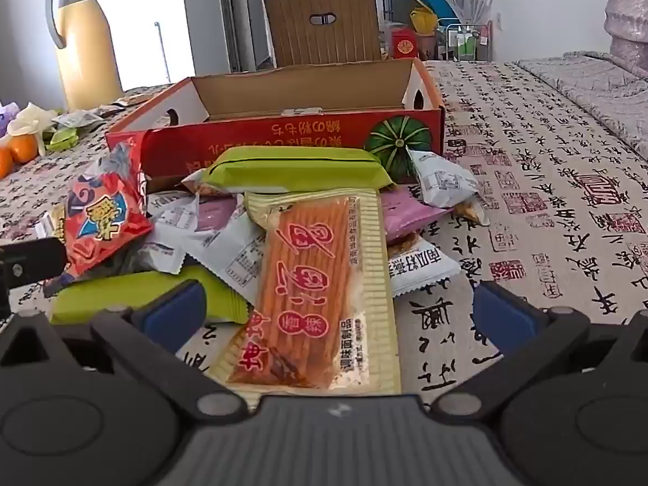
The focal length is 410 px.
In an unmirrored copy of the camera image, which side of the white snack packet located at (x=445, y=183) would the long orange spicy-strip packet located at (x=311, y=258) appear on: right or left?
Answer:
Left
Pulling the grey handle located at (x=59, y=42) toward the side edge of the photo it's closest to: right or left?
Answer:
Left
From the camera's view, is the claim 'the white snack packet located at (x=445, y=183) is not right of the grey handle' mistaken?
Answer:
Yes
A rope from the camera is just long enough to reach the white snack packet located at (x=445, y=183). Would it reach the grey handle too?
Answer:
No
